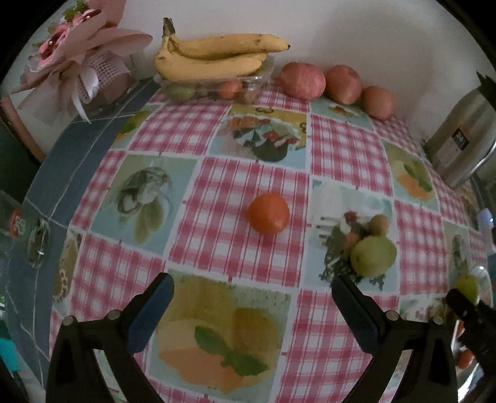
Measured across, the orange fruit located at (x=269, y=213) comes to 0.04 meters.
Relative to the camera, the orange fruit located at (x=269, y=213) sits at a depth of 0.15 meters.
